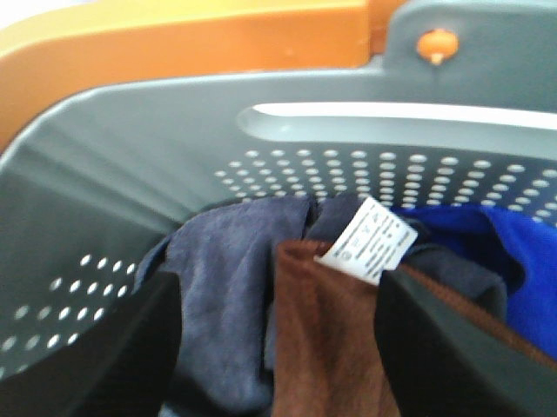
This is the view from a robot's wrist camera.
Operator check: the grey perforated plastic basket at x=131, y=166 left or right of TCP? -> left
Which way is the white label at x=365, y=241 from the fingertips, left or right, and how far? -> 3.6 centimetres right
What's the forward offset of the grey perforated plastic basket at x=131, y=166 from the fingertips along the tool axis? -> ~5.5 centimetres
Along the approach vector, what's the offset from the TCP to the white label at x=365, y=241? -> ~4.9 centimetres
